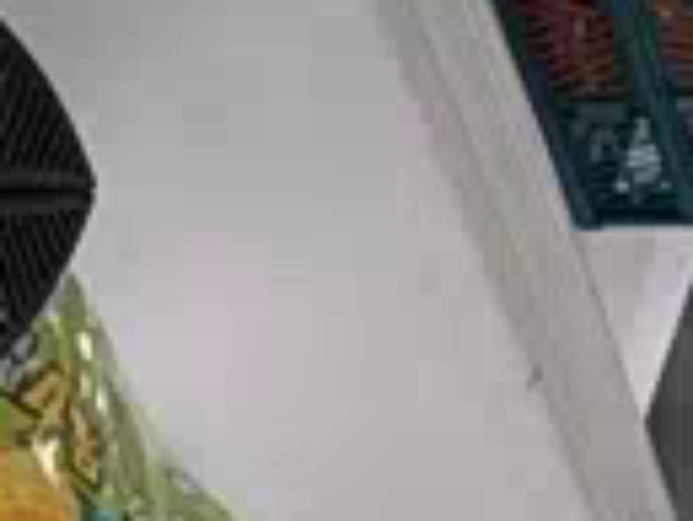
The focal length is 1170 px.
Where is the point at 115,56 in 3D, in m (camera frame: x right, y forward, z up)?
(-0.070, 0.361, 0.063)

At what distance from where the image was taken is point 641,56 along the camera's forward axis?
0.526m

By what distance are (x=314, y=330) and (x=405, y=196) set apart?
3.24 inches

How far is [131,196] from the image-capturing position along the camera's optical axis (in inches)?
14.48

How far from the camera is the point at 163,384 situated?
1.251ft

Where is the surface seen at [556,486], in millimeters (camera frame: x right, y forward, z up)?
(112, 622, -119)

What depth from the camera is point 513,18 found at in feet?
1.806

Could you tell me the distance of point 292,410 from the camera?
17.19 inches

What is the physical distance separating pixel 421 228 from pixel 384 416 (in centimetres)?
8.3

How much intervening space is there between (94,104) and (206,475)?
0.129 metres

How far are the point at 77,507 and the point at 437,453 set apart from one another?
0.861ft

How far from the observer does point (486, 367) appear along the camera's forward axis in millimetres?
556

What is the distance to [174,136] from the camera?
1.254 ft

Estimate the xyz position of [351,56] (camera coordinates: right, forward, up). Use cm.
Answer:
(0.3, 46.1, 8.2)

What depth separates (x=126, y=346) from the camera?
0.368 m

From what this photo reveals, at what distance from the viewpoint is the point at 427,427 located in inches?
20.23
